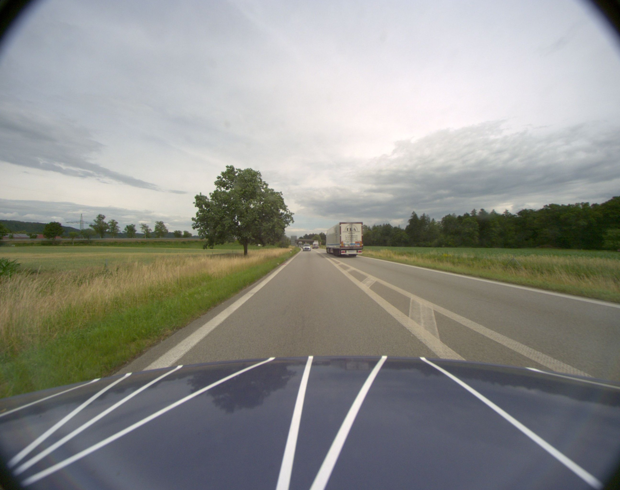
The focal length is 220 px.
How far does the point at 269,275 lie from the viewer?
12.3 m

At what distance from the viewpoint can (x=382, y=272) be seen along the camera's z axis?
12.1 metres

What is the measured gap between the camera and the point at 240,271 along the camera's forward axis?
1466 centimetres

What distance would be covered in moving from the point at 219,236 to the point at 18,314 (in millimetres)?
20902

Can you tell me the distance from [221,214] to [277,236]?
678 cm

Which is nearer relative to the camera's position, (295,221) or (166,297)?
(166,297)

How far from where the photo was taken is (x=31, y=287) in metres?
7.30

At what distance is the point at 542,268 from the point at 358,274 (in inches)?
429

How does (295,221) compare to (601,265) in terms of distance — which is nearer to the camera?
(601,265)

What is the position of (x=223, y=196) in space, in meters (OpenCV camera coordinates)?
(-9.97, -5.75, 24.73)

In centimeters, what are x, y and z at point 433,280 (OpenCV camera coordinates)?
(535, 143, 952)

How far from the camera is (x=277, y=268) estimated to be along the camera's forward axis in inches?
602

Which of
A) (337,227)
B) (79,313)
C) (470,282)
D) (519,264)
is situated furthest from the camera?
(337,227)

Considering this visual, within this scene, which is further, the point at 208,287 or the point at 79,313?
the point at 208,287

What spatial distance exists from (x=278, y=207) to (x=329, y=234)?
498 inches

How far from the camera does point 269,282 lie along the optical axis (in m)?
9.86

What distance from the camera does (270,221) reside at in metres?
28.4

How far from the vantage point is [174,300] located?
7.24 metres

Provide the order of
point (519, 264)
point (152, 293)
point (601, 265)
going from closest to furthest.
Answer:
point (152, 293) → point (601, 265) → point (519, 264)

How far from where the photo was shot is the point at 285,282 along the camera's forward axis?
9.67m

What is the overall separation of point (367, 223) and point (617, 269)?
1516cm

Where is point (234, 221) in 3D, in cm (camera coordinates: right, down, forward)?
(-877, -291, 2483)

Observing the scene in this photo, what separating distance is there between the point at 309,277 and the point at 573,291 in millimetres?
9416
